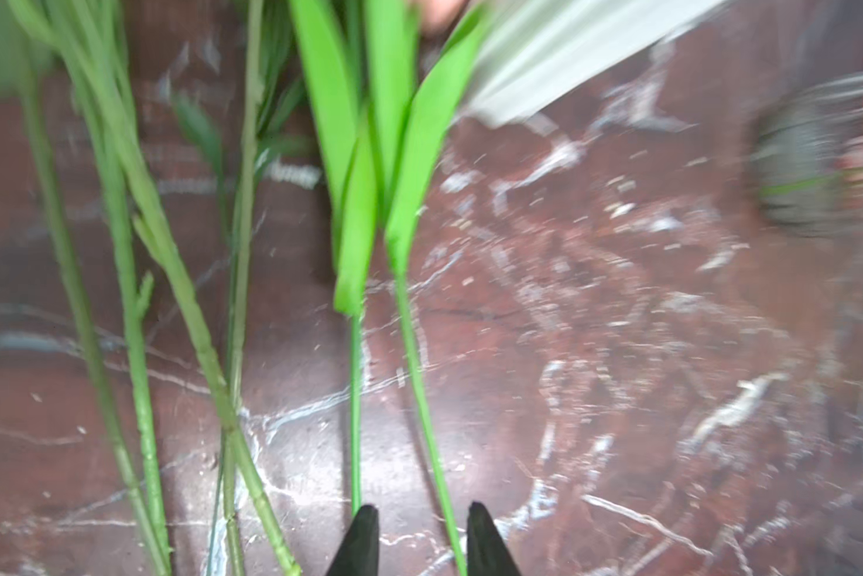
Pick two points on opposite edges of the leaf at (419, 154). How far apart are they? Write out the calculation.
Real span ≈ 10.0 cm
Edge pixels: (388, 251), (464, 17)
Span in pixels = √((464 - 388)² + (251 - 17)²) = 246 px
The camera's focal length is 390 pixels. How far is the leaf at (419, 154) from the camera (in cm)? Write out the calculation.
Distance = focal length × real span / span in pixels = 390 × 10.0 / 246 = 15.9 cm
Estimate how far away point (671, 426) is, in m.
0.28
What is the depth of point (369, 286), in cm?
18.9
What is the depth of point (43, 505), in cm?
14.6
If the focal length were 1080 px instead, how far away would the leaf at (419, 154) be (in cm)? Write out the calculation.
Distance = focal length × real span / span in pixels = 1080 × 10.0 / 246 = 43.9 cm
